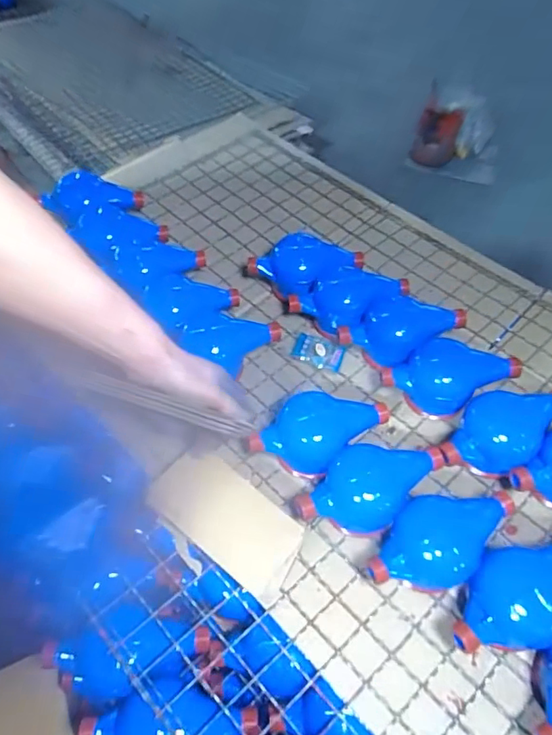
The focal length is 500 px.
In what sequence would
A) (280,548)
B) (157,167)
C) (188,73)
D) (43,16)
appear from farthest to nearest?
(43,16), (188,73), (157,167), (280,548)

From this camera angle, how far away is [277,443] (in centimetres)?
55.4

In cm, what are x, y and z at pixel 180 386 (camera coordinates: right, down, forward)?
(-8.7, 1.7, 45.5)

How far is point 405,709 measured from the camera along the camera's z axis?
44.9 centimetres

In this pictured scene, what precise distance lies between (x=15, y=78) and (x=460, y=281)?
177.2 centimetres

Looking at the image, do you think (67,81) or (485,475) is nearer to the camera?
(485,475)

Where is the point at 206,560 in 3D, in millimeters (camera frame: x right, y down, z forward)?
(-72, 200, 519)

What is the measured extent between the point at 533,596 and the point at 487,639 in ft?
0.18

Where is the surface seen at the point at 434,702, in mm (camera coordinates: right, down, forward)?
(142, 301, 451)

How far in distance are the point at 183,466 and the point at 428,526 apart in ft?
0.83

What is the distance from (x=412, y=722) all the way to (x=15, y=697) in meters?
0.45

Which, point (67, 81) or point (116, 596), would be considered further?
point (67, 81)

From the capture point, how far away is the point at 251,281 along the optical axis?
761 millimetres

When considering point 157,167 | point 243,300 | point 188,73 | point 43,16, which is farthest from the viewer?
point 43,16

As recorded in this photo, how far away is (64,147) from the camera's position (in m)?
1.59

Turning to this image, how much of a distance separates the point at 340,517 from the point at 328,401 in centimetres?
12.2

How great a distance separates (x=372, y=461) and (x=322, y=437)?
0.186ft

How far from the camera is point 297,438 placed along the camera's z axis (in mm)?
540

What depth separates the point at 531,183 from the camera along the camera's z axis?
62.80 inches

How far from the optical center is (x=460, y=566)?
0.46 meters

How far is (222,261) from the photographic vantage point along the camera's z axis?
77.8 cm

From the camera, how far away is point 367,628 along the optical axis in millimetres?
488

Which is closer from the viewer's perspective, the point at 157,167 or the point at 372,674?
the point at 372,674
